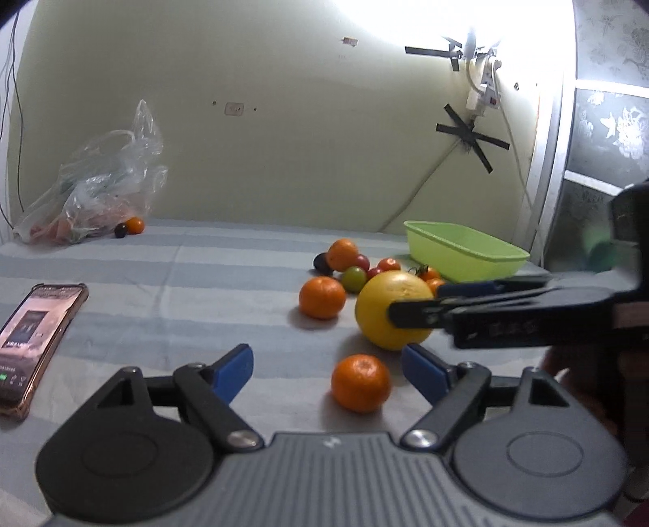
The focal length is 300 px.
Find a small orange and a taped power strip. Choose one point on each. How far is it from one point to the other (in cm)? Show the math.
Small orange: pixel (360, 383), depth ≈ 16.9 cm
Taped power strip: pixel (483, 89), depth ≈ 47.4 cm
Gap across the image ≈ 54.0 cm
Depth gap = 47.4 − 16.9 = 30.5 cm
Distance = √(gap across the image² + depth gap²) = √(54.0² + 30.5²) = 62.0 cm
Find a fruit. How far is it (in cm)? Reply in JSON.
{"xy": [382, 307], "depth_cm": 21.4}
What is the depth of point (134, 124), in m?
0.393
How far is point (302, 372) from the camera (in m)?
0.203
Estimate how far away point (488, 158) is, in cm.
61.9
